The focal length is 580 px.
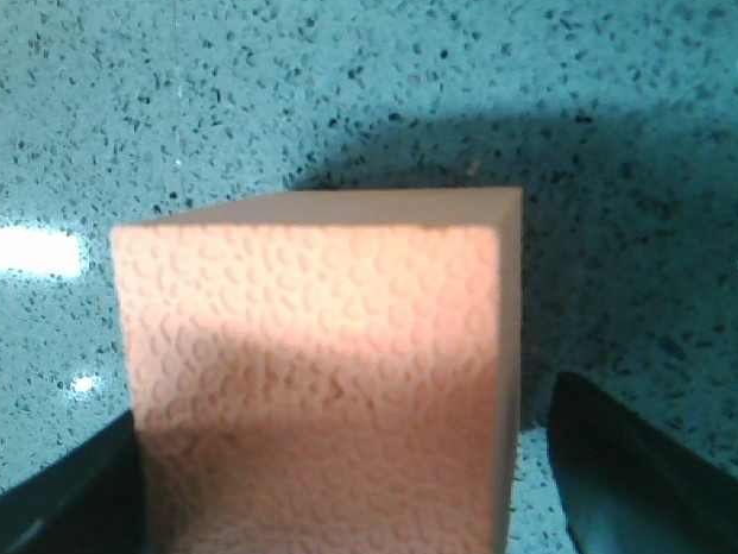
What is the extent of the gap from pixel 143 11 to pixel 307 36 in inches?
1.87

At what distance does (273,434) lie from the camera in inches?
3.37

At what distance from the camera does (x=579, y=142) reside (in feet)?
0.412

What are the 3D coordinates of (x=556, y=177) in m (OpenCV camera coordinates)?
(0.041, -0.022, 0.128)

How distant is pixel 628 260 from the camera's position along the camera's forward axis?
127 mm

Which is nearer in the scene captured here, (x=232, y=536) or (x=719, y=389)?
(x=232, y=536)

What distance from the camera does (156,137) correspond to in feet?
0.521

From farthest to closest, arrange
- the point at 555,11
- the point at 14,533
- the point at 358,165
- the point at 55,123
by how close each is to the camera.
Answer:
1. the point at 55,123
2. the point at 358,165
3. the point at 555,11
4. the point at 14,533

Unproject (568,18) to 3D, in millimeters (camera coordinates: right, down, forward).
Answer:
(41, -54, 121)

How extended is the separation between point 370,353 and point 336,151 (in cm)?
7.6

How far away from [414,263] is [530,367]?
0.241ft

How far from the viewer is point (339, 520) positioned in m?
0.086

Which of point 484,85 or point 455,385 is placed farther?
point 484,85

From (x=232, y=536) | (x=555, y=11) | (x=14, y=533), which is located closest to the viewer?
(x=14, y=533)

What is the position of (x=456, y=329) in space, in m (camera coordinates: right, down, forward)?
(0.012, 0.007, 0.077)

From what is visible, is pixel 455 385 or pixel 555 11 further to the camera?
pixel 555 11

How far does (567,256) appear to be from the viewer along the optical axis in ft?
0.430

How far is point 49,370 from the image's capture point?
0.620 feet

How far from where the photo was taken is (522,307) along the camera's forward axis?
0.136m

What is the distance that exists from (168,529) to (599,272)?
9.8 centimetres

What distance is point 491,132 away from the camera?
0.429 feet

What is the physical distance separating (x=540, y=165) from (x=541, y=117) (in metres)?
0.010
